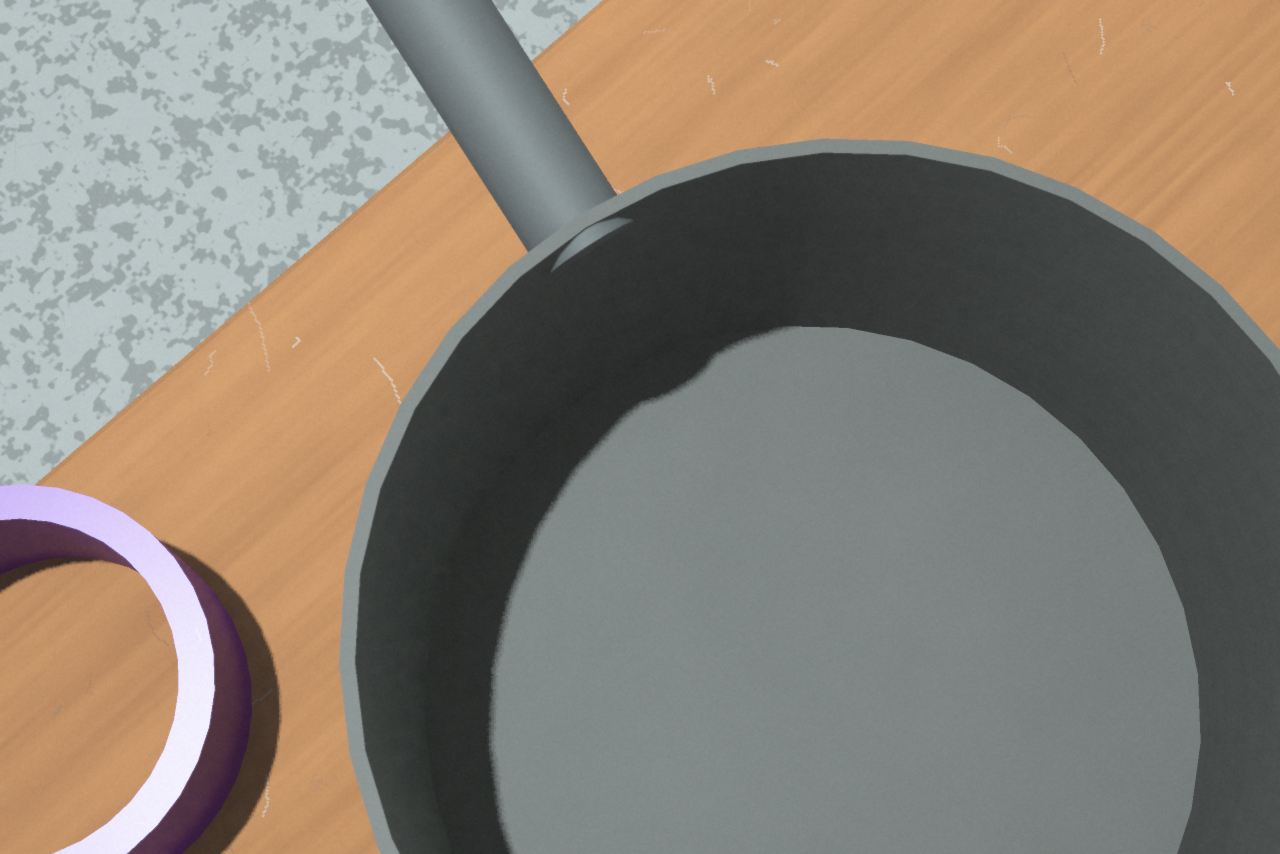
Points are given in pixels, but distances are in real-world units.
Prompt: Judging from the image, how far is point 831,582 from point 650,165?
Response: ~11.9 centimetres

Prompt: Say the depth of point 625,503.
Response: ~51.0 centimetres

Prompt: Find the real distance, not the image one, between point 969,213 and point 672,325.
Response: ~9.1 centimetres

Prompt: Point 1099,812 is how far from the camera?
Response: ~49.3 centimetres

